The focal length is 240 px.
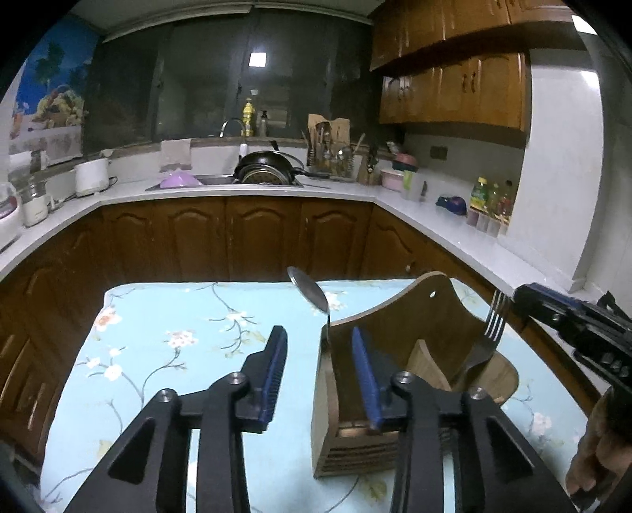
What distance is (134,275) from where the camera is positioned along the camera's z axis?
103.0 centimetres

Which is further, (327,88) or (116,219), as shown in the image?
(327,88)

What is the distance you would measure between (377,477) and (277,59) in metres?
2.070

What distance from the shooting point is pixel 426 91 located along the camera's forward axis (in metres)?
1.016

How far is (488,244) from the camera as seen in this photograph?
0.734 meters

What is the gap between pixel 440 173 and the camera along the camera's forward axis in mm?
1347

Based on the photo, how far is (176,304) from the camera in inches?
14.00

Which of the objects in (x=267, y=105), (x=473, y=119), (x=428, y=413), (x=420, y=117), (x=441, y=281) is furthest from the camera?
(x=267, y=105)

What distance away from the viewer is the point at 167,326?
309 mm

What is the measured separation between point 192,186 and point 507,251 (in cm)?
139.7

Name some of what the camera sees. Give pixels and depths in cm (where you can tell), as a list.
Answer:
- wooden holder (388, 332): 15.1 cm
- spoon (312, 294)
- floral-clothed desk (178, 347): 27.8 cm
- square ceiling lamp (257, 59)

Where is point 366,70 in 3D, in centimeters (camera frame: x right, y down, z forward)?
(40.2, -159.7, 145.3)

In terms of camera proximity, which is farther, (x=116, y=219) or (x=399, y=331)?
(x=116, y=219)

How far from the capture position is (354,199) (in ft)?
3.782

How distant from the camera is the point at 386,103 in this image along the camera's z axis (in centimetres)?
148.6

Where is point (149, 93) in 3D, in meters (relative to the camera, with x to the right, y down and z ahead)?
(-1.159, -1.241, 1.084)

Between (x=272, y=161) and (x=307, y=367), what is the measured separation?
1.091 metres

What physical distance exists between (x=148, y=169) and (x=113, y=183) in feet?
0.930
